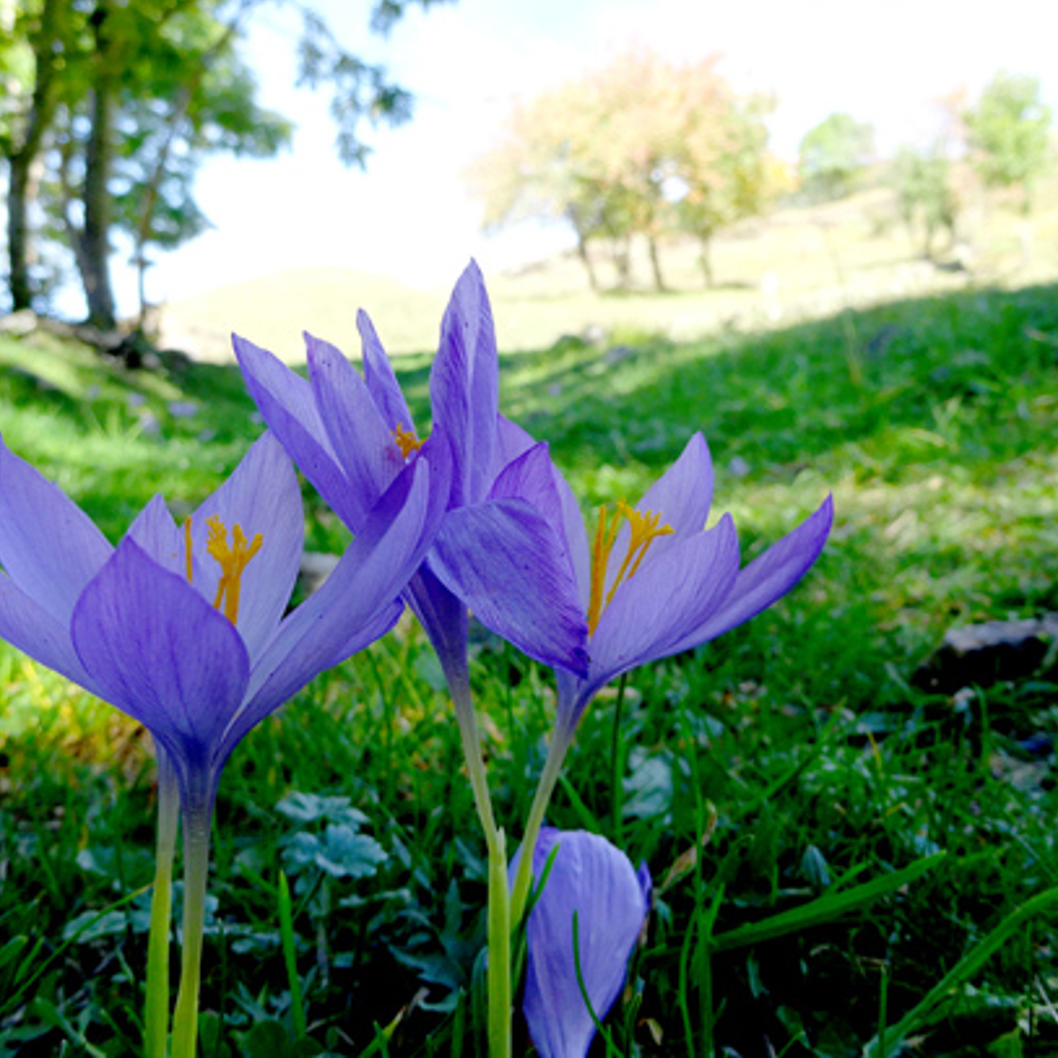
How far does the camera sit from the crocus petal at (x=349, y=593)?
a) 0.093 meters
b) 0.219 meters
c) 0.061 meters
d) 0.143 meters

d

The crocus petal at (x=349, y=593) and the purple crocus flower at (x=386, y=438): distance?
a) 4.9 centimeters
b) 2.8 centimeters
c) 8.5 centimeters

b

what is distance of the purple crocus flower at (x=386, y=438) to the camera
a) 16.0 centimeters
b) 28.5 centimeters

a

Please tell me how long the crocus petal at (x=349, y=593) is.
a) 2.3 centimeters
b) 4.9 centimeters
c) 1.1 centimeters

b

